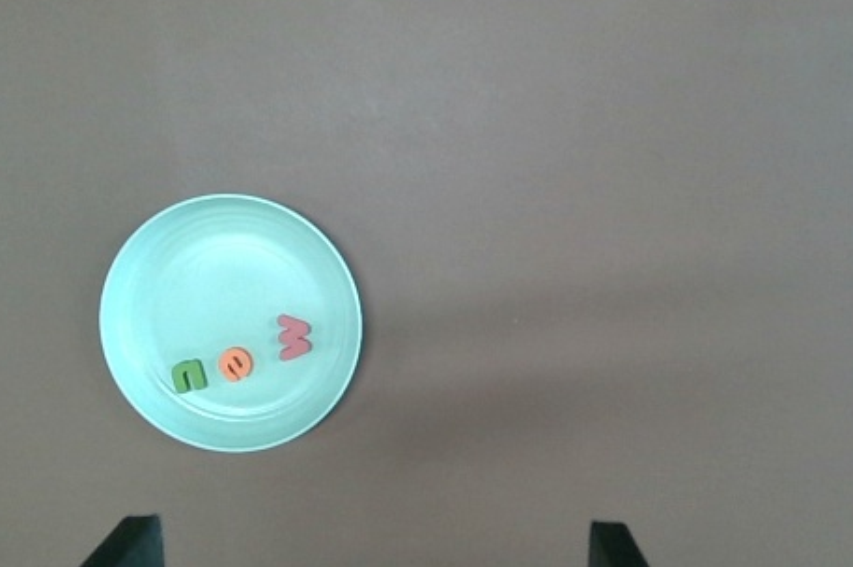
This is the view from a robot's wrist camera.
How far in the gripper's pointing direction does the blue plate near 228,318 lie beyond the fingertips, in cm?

40.5 centimeters.

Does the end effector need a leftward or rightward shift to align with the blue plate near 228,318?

Left.

